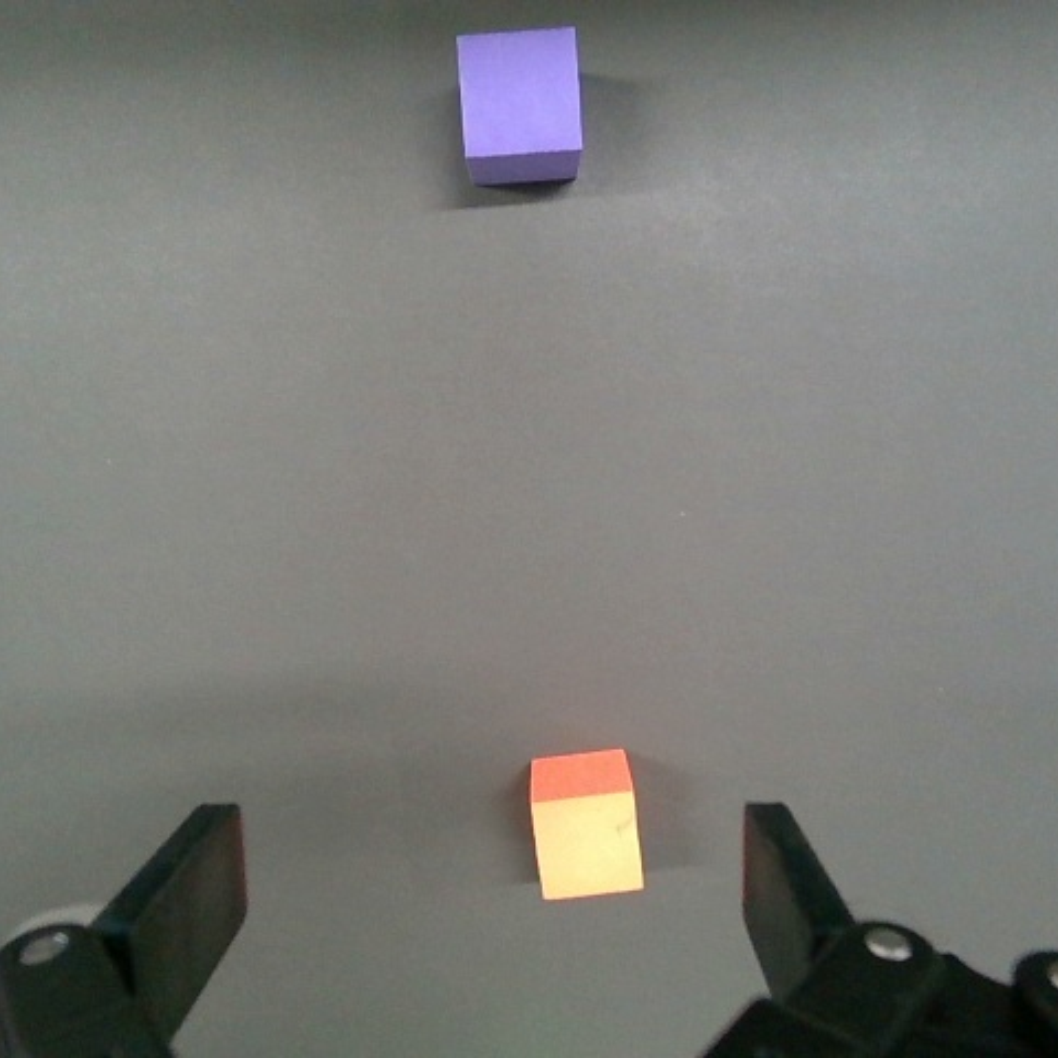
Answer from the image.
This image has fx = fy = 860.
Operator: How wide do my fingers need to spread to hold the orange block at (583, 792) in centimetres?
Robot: 6.0 cm
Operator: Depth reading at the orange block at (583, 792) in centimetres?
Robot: 50.0 cm
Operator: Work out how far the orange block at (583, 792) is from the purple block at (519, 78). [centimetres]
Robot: 39.5 cm
